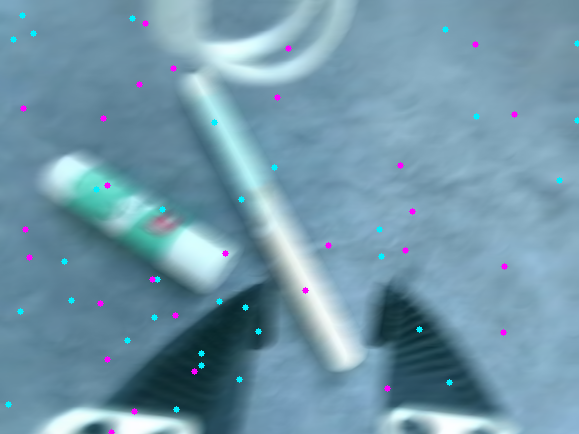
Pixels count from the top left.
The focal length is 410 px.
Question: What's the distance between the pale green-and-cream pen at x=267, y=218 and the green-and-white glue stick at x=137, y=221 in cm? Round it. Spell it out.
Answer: five centimetres

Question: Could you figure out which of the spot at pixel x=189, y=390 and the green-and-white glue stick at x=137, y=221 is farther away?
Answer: the green-and-white glue stick at x=137, y=221

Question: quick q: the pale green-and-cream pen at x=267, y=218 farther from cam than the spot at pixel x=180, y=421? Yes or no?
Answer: yes

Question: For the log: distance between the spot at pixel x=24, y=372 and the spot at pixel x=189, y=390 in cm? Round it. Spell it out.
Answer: thirteen centimetres

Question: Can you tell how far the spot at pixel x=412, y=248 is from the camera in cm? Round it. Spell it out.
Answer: eighteen centimetres

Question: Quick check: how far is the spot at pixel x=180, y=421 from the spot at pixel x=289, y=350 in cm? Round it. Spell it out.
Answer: ten centimetres

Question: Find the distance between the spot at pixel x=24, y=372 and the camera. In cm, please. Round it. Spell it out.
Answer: seventeen centimetres

